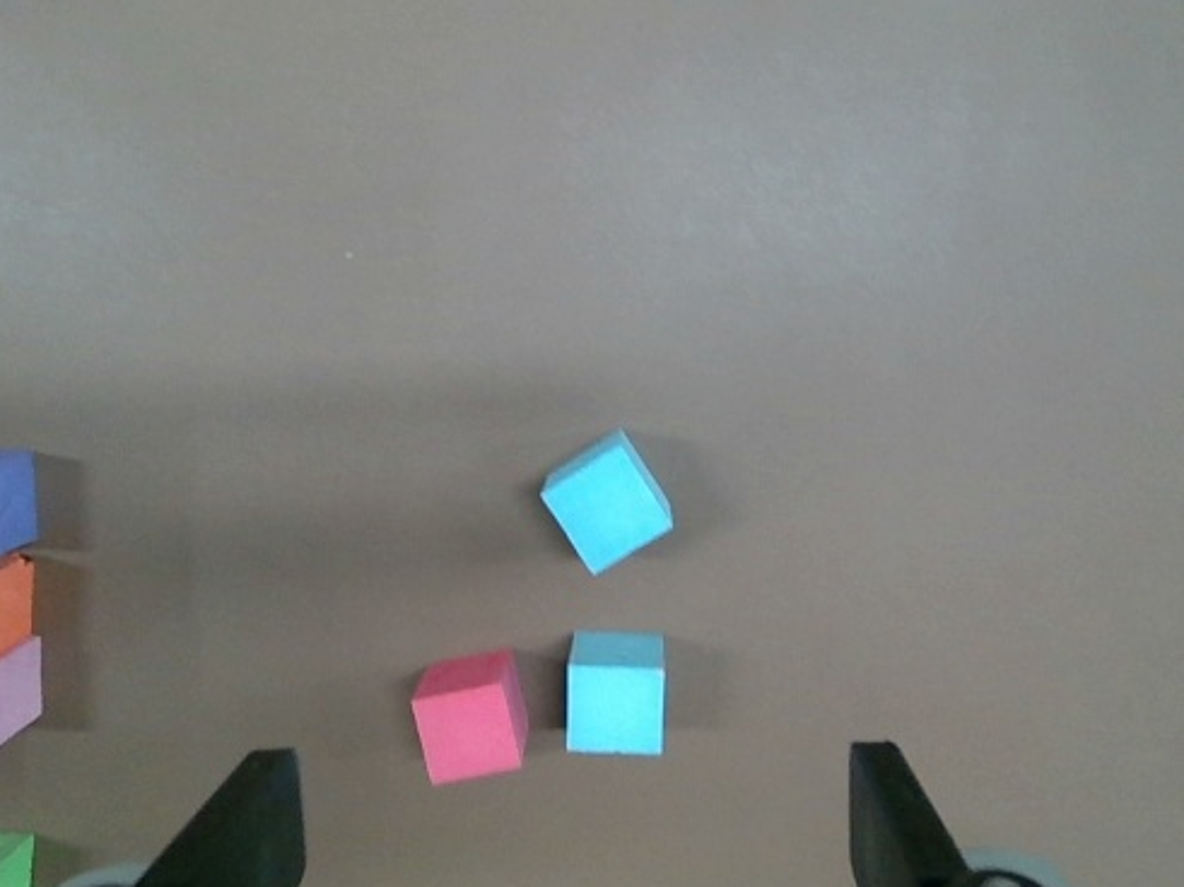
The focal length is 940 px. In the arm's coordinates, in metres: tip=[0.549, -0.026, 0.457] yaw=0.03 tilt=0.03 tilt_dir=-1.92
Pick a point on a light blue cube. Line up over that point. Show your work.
Light blue cube: pixel (604, 497)
Spot straight below the gripper: (625, 406)
Error right in the picture ≈ -0.012 m
Error up in the picture ≈ -0.049 m
Picture right, in the arm's axes = (cos(yaw), sin(yaw)) = (cos(0.03), sin(0.03)) = (1.000, 0.030)
Picture up, in the arm's axes = (-sin(yaw), cos(yaw)) = (-0.030, 1.000)
Move = error right × picture right + error up × picture up = -0.012 × (1.000, 0.030) + (-0.049) × (-0.030, 1.000) = (-0.011, -0.049) m
Goal = tip + move = (0.549, -0.026) + (-0.011, -0.049) = (0.538, -0.075) m
Length of the move = √((-0.011)² + (-0.049)²) = 0.050 m
Already lined up (within 0.02 m)? 0.050 ≥ 0.02, so no
